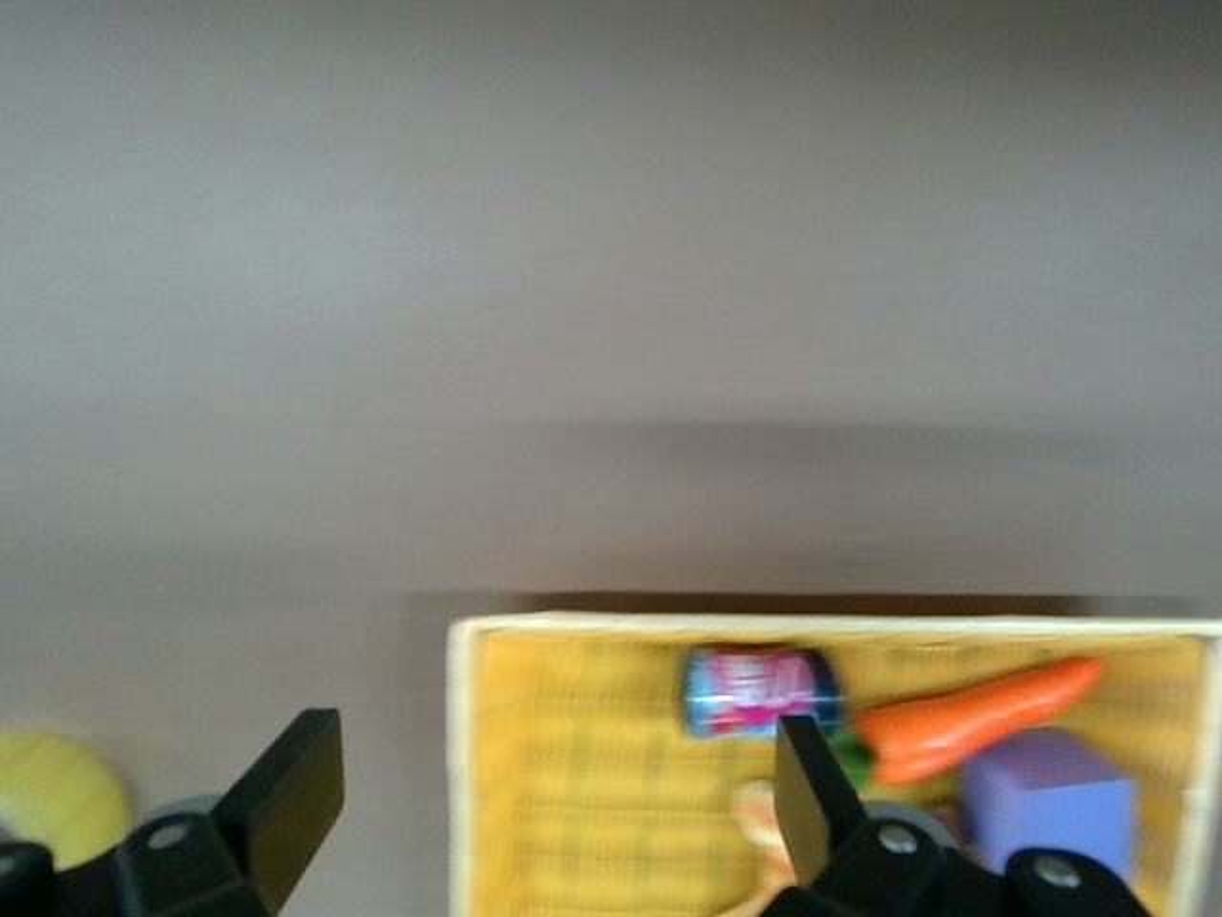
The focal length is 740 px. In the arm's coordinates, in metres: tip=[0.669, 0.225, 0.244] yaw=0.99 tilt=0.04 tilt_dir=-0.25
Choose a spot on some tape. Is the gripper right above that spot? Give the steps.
Tape: pixel (65, 801)
Spot straight below the gripper: (586, 501)
Gap right in the picture ≈ -0.303 m
Gap up in the picture ≈ -0.170 m
Picture right, in the arm's axes = (cos(yaw), sin(yaw)) = (cos(0.99), sin(0.99)) = (0.549, 0.836)
Picture up, in the arm's axes = (-sin(yaw), cos(yaw)) = (-0.836, 0.549)
Move = gap right · picture right + gap up · picture up = -0.303 · (0.549, 0.836) + (-0.170) · (-0.836, 0.549) = (-0.024, -0.347) m
Goal = tip + move = (0.669, 0.225) + (-0.024, -0.347) = (0.645, -0.122) m
Length of the move = √((-0.024)² + (-0.347)²) = 0.348 m
Lined up (within 0.02 m)? 0.348 ≥ 0.02, so no
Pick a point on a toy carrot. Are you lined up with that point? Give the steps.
Toy carrot: pixel (923, 736)
Spot straight below the gripper: (586, 501)
Gap right in the picture ≈ 0.180 m
Gap up in the picture ≈ -0.126 m
Picture right, in the arm's axes = (cos(yaw), sin(yaw)) = (cos(0.99), sin(0.99)) = (0.549, 0.836)
Picture up, in the arm's axes = (-sin(yaw), cos(yaw)) = (-0.836, 0.549)
Move = gap right · picture right + gap up · picture up = 0.180 · (0.549, 0.836) + (-0.126) · (-0.836, 0.549) = (0.204, 0.081) m
Goal = tip + move = (0.669, 0.225) + (0.204, 0.081) = (0.873, 0.306) m
Length of the move = √(0.204² + 0.081²) = 0.219 m
Lined up (within 0.02 m)? 0.219 ≥ 0.02, so no
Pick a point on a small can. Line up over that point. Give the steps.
Small can: pixel (739, 688)
Spot straight below the gripper: (586, 501)
Gap right in the picture ≈ 0.077 m
Gap up in the picture ≈ -0.088 m
Picture right, in the arm's axes = (cos(yaw), sin(yaw)) = (cos(0.99), sin(0.99)) = (0.549, 0.836)
Picture up, in the arm's axes = (-sin(yaw), cos(yaw)) = (-0.836, 0.549)
Move = gap right · picture right + gap up · picture up = 0.077 · (0.549, 0.836) + (-0.088) · (-0.836, 0.549) = (0.116, 0.016) m
Goal = tip + move = (0.669, 0.225) + (0.116, 0.016) = (0.785, 0.241) m
Length of the move = √(0.116² + 0.016²) = 0.117 m
Lined up before moving (within 0.02 m)? 0.117 ≥ 0.02, so no
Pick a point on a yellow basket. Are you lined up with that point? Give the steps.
Yellow basket: pixel (587, 807)
Spot straight below the gripper: (586, 501)
Gap right in the picture ≈ -0.002 m
Gap up in the picture ≈ -0.182 m
Picture right, in the arm's axes = (cos(yaw), sin(yaw)) = (cos(0.99), sin(0.99)) = (0.549, 0.836)
Picture up, in the arm's axes = (-sin(yaw), cos(yaw)) = (-0.836, 0.549)
Move = gap right · picture right + gap up · picture up = -0.002 · (0.549, 0.836) + (-0.182) · (-0.836, 0.549) = (0.151, -0.102) m
Goal = tip + move = (0.669, 0.225) + (0.151, -0.102) = (0.820, 0.123) m
Length of the move = √(0.151² + (-0.102)²) = 0.182 m
Lined up (within 0.02 m)? 0.182 ≥ 0.02, so no
